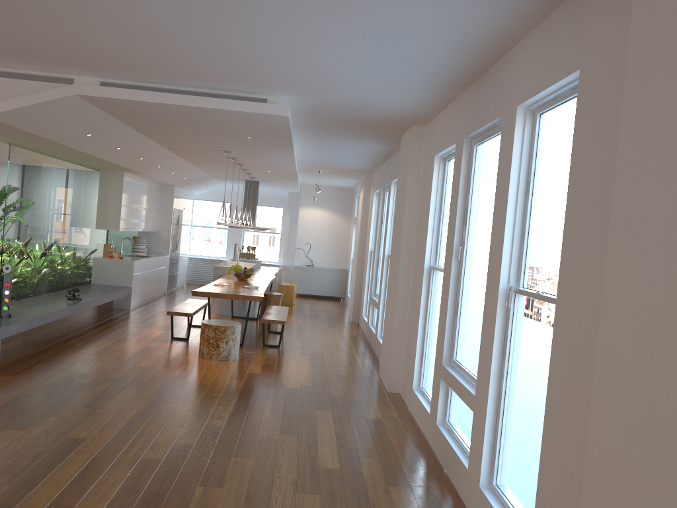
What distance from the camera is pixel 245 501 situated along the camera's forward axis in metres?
3.30

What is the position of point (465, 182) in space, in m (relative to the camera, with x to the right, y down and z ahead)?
(0.94, -0.53, 4.32)

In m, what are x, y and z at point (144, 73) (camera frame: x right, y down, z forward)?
(-1.58, -1.47, 4.78)

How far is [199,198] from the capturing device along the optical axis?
14.9m

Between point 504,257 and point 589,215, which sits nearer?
point 589,215

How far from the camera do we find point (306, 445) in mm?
4253

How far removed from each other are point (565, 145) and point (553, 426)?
1320 millimetres

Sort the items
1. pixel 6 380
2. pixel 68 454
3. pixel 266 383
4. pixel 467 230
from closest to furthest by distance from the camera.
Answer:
1. pixel 68 454
2. pixel 467 230
3. pixel 6 380
4. pixel 266 383

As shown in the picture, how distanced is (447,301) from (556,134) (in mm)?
1719

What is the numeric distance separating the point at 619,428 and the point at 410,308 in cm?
408

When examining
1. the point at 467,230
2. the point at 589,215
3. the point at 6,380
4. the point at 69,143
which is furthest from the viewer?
the point at 69,143

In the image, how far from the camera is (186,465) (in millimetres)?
3716

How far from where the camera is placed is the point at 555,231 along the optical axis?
286cm

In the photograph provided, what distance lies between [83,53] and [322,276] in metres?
10.1

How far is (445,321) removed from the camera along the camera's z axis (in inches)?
172

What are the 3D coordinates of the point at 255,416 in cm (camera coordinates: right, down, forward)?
(-68, 133, 481)

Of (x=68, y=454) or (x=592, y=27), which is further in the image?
(x=68, y=454)

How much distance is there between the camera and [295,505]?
130 inches

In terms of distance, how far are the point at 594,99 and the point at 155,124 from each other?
4888mm

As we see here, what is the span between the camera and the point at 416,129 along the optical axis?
5877 mm

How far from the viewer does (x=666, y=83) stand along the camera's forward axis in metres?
1.65

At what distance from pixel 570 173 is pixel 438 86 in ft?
6.84

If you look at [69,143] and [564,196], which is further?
[69,143]
